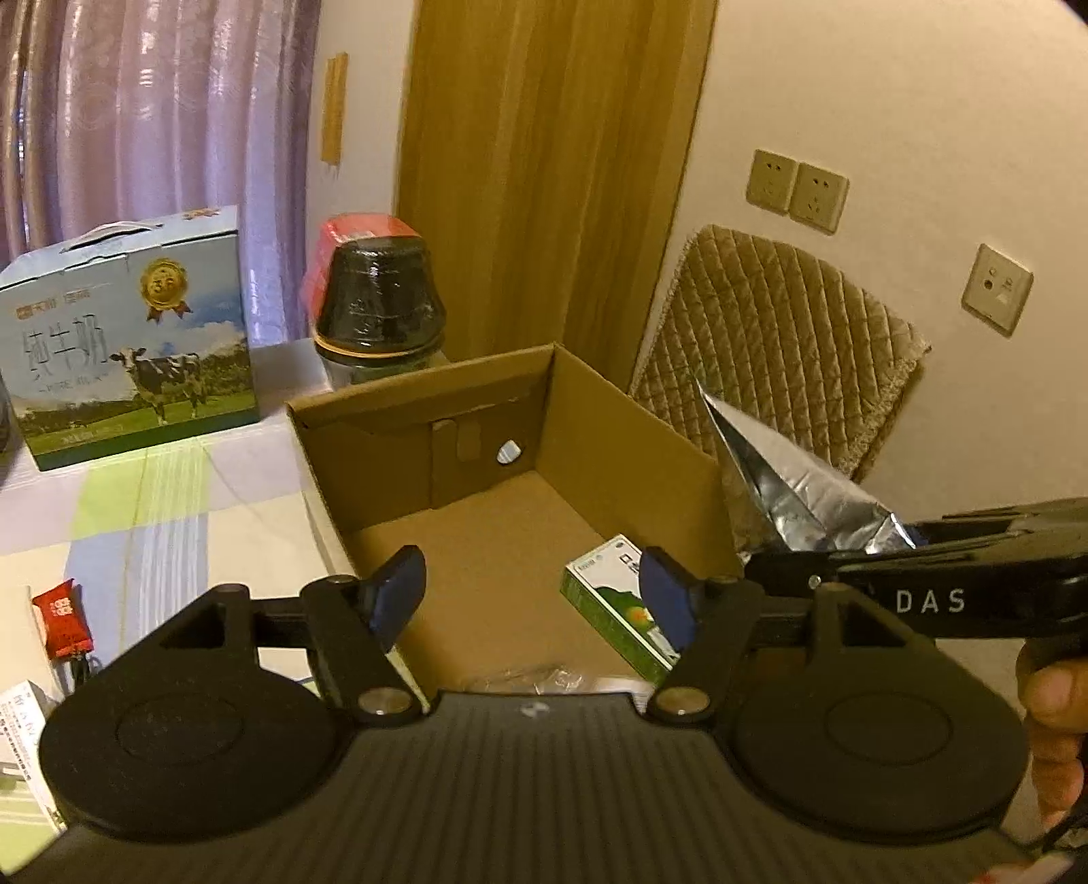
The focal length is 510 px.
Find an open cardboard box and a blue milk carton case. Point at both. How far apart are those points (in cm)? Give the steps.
Open cardboard box: pixel (613, 436), depth: about 36.7 cm
Blue milk carton case: pixel (130, 341), depth: about 33.7 cm
Offset across the image: about 42.2 cm
Depth offset = 36.7 - 33.7 = 3.0 cm
Straight-line distance = sqrt(offset across the image^2 + depth offset^2) = sqrt(42.2^2 + 3.0^2) = 42.3 cm
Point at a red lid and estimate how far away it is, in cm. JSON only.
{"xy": [365, 227], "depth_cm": 44.4}
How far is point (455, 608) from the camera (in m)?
0.338
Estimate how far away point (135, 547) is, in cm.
31.1
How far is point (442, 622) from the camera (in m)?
0.328
